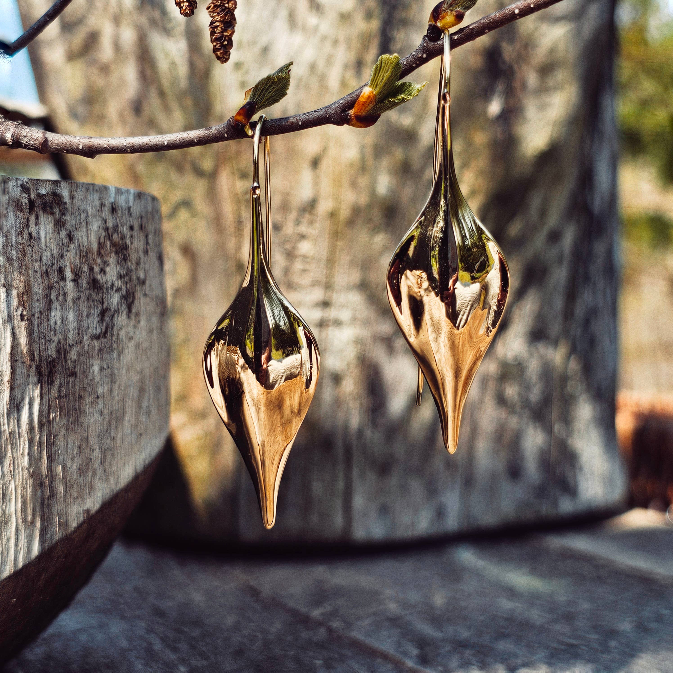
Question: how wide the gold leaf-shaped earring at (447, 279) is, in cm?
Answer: 1.6

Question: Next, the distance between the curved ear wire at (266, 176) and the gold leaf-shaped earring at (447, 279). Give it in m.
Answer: 0.029

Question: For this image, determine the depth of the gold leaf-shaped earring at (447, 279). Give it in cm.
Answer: 12.8

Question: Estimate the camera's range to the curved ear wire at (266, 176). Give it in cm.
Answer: 13.4

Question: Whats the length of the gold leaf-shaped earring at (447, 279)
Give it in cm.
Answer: 5.9

